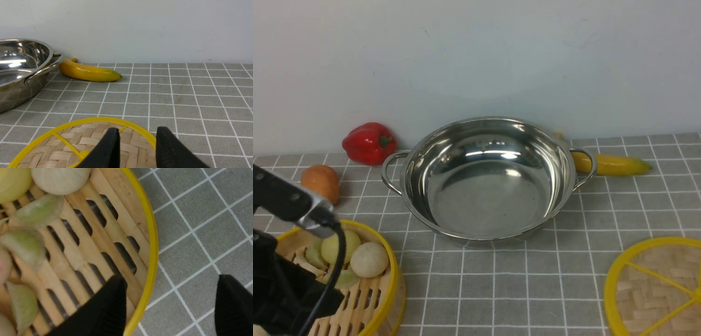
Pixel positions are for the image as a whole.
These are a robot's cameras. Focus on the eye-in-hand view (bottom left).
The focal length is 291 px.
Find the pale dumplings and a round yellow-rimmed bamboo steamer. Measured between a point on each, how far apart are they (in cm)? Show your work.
Pale dumplings: pixel (37, 212), depth ≈ 25.9 cm
Round yellow-rimmed bamboo steamer: pixel (125, 197), depth ≈ 26.8 cm
Difference across the image ≈ 7.7 cm
Depth difference = 26.8 - 25.9 = 0.9 cm
Distance = √(difference across the image² + depth difference²) = √(7.7² + 0.9²) = 7.8 cm
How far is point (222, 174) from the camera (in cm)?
30.7
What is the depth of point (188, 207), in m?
0.30
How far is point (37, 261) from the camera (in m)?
0.26
